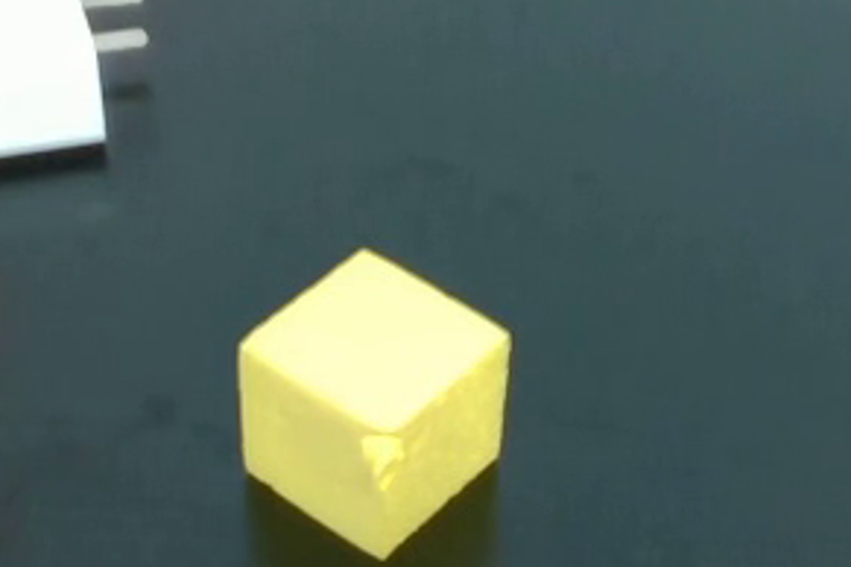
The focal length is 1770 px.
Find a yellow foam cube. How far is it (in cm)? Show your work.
Location: (372, 381)
Edges: (298, 508), (441, 294)
Size in the image = √((441 - 298)² + (508 - 294)²) = 257 px
Physical size ≈ 5.0 cm
Distance from the camera = focal length · physical size / size in the image = 1770 · 5.0 / 257 = 34.4 cm
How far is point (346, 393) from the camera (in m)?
0.320
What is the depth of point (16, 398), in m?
0.360
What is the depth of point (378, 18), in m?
0.473
